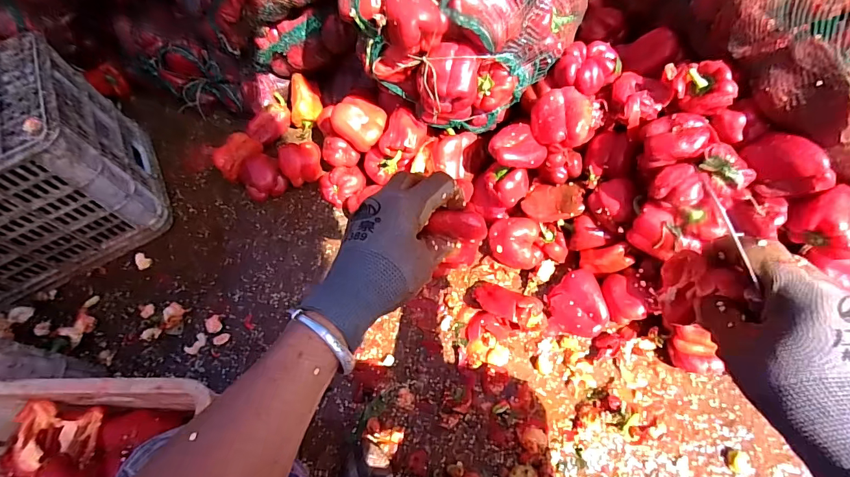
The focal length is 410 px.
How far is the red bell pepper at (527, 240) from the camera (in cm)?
74.2
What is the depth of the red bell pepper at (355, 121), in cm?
81.9
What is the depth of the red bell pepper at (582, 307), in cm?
69.8
